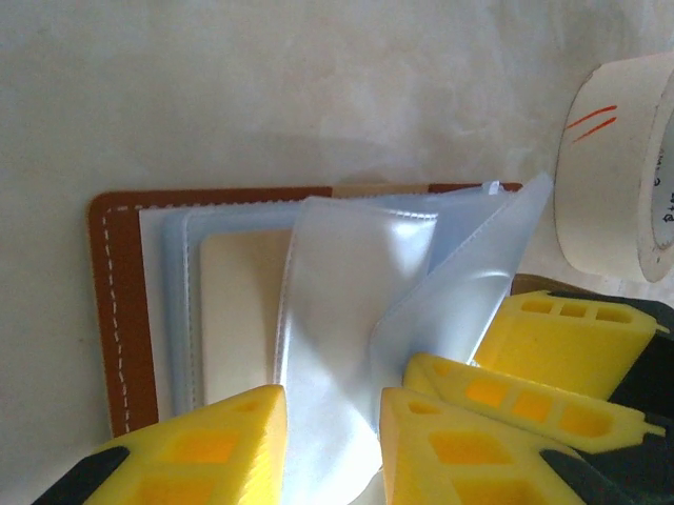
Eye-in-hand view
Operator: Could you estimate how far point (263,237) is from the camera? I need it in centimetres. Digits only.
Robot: 10.3
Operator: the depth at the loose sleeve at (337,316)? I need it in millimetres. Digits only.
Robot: 117
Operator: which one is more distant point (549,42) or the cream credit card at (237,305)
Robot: point (549,42)
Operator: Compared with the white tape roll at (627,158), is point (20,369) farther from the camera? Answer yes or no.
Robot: no
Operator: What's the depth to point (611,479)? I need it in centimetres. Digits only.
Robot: 7.9
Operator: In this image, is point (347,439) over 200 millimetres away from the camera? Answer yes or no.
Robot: no
